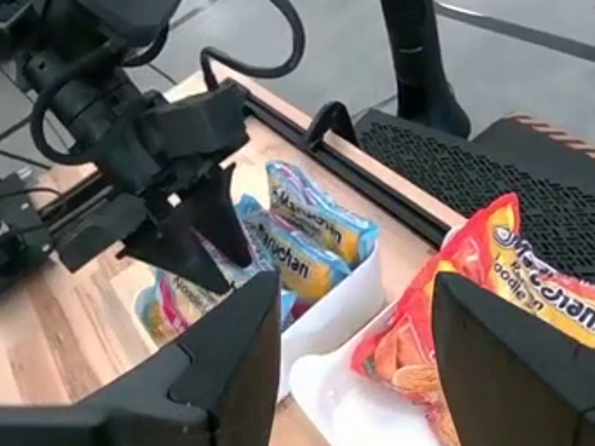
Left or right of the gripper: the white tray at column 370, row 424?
Right.
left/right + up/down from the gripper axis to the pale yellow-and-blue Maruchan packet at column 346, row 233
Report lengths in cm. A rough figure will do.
Right: 2 cm, then down: 14 cm.
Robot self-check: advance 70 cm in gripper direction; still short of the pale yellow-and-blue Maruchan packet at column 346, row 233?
No.
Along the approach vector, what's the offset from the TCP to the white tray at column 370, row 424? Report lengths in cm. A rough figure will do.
Around 26 cm.
